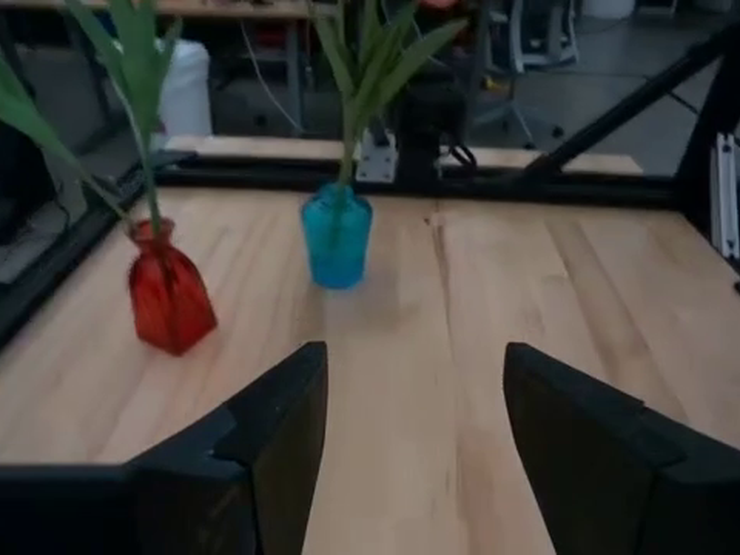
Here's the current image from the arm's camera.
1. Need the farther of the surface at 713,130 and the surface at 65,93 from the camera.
The surface at 65,93.
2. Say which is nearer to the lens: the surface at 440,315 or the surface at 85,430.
The surface at 85,430.
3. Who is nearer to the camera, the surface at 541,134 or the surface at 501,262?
The surface at 501,262.
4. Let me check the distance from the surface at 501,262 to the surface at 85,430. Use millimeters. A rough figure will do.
424 mm.
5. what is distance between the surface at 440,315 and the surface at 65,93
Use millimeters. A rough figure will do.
3817 mm.
